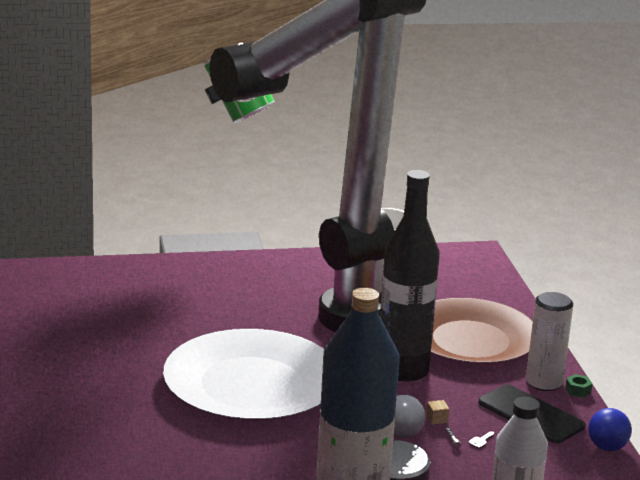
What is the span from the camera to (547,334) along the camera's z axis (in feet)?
7.184

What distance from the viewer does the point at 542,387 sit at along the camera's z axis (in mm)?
2225

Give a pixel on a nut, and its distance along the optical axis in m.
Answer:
(578,385), 2.216 m

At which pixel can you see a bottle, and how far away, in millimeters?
[411, 282], 2171 millimeters

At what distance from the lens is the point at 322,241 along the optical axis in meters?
2.338

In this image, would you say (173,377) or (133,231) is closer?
(173,377)

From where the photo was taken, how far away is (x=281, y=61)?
7.189ft

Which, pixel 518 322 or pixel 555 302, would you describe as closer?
pixel 555 302

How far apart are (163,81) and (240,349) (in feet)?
12.549

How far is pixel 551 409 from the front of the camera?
7.121 feet

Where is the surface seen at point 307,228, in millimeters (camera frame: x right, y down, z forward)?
(-38, -35, 4861)

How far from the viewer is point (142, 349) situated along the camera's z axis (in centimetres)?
228.3

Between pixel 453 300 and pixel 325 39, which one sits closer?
pixel 325 39

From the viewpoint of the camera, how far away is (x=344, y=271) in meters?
2.333

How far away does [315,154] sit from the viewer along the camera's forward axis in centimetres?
540.8

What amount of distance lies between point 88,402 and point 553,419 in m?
0.629

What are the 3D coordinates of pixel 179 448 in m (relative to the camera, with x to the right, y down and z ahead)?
(-0.182, 0.270, 2.053)

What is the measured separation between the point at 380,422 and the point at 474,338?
21.98 inches

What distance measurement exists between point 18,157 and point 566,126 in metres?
2.465
